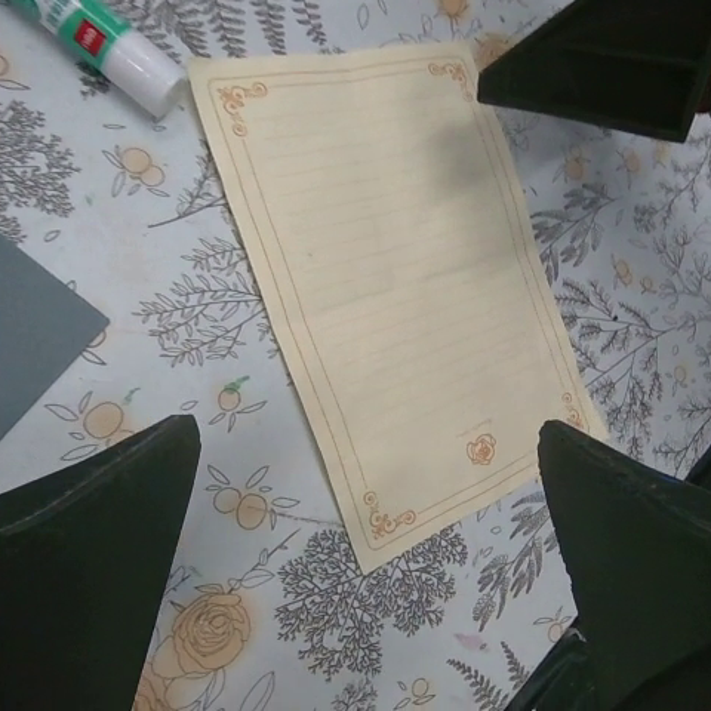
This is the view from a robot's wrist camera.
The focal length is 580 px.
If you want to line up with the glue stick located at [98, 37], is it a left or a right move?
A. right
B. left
B
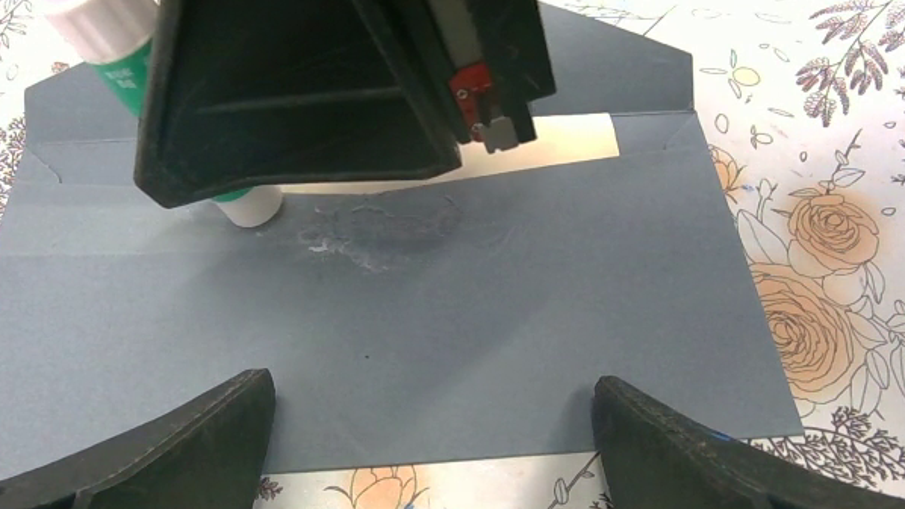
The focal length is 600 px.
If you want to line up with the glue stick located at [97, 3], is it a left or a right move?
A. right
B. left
B
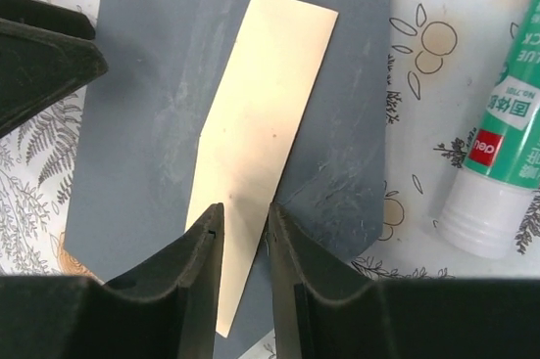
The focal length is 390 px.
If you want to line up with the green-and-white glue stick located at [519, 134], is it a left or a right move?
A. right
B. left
A
